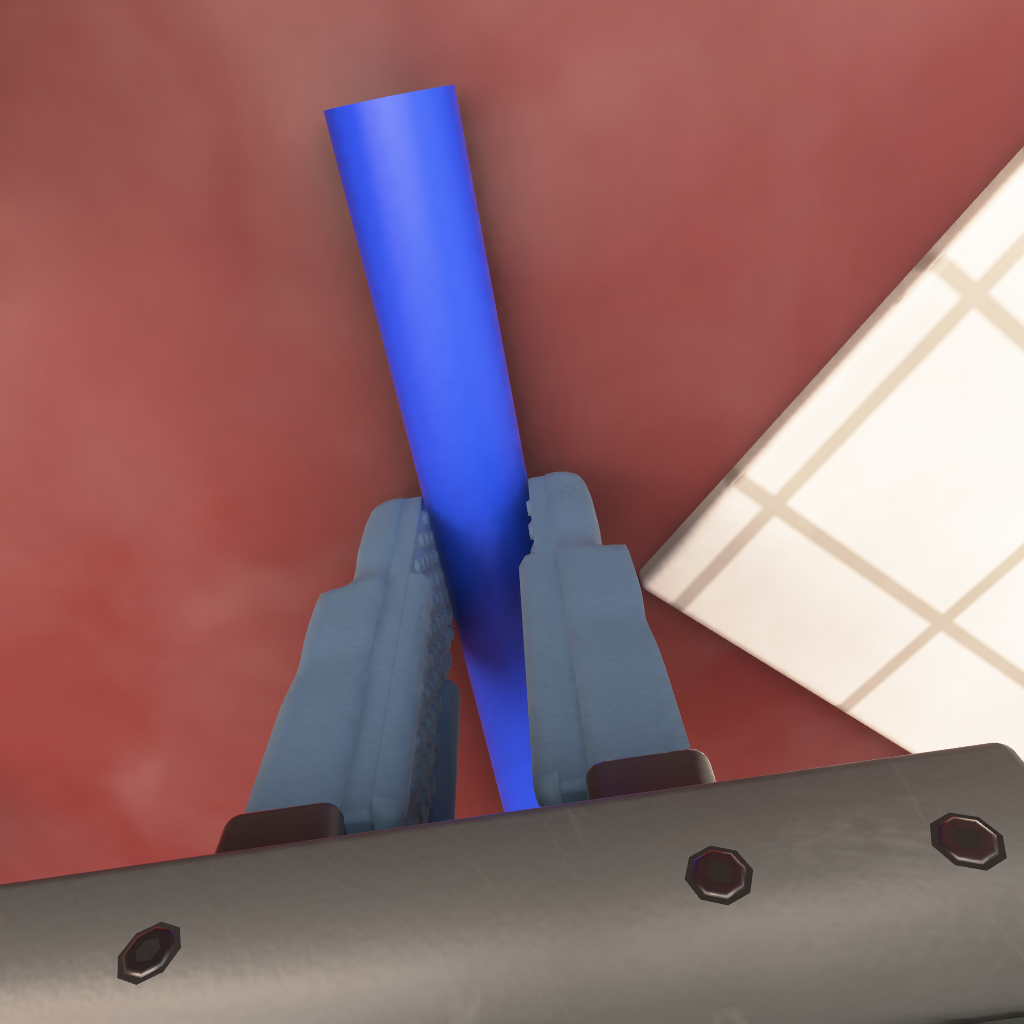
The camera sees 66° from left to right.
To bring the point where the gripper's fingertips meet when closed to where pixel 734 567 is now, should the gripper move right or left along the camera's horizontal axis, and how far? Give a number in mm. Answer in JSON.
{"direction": "right", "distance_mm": 50}

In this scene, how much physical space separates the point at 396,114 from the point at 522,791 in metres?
0.13

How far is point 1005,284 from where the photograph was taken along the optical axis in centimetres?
13.6

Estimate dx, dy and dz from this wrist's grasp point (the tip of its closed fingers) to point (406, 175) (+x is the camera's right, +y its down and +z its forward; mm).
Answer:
(-11, -56, -40)

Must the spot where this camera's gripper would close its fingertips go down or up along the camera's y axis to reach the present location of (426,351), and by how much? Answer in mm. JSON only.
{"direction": "up", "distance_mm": 33}

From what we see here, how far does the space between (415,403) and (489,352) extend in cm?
1.5

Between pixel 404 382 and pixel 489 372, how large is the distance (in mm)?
14

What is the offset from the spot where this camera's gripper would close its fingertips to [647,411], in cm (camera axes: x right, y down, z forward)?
(3.1, -2.6, -0.3)

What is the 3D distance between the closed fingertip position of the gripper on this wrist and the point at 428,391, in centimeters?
3.8

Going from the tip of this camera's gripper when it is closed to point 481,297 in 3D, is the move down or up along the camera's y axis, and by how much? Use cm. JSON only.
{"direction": "up", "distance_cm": 4.1}

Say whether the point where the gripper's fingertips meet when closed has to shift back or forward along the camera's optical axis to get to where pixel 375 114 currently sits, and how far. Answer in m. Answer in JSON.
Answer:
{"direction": "back", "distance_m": 0.044}

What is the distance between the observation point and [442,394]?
12.9 centimetres

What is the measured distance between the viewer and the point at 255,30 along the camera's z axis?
0.12 meters

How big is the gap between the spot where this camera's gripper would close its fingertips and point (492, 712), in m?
0.04

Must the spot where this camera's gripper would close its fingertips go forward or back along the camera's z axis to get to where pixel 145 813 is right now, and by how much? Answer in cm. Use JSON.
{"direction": "forward", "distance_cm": 4.4}

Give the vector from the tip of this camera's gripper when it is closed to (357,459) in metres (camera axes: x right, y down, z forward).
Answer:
(-0.026, -0.017, 0.001)

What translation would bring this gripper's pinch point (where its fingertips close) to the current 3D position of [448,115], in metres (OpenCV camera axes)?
(-0.005, -0.065, -0.040)

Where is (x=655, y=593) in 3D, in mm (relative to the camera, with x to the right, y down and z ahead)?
(30, 17, 164)

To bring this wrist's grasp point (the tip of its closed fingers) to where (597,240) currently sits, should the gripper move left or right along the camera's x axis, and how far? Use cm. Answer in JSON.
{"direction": "right", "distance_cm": 1.9}

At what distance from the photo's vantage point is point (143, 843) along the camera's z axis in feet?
0.66
